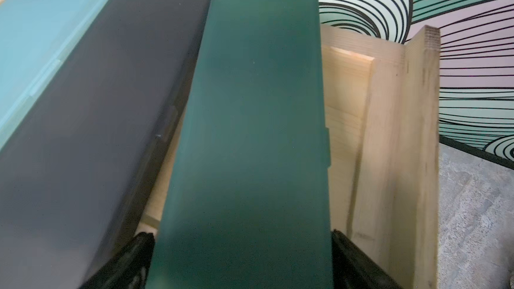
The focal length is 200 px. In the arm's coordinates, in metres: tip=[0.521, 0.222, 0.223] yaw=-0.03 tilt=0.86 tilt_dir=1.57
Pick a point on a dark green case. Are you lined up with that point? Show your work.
Dark green case: pixel (255, 73)
Going straight down, the gripper lands at: (235, 243)
Error right in the picture ≈ 0.011 m
Error up in the picture ≈ 0.085 m
Picture right, in the arm's axes = (cos(yaw), sin(yaw)) = (cos(-0.03), sin(-0.03)) = (1.000, -0.030)
Picture up, in the arm's axes = (-sin(yaw), cos(yaw)) = (0.030, 1.000)
Move = error right × picture right + error up × picture up = 0.011 × (1.000, -0.030) + 0.085 × (0.030, 1.000) = (0.014, 0.085) m
Goal = tip + move = (0.521, 0.222) + (0.014, 0.085) = (0.535, 0.307) m
Length of the move = √(0.014² + 0.085²) = 0.086 m
Lined up (within 0.02 m)? 0.086 ≥ 0.02, so no
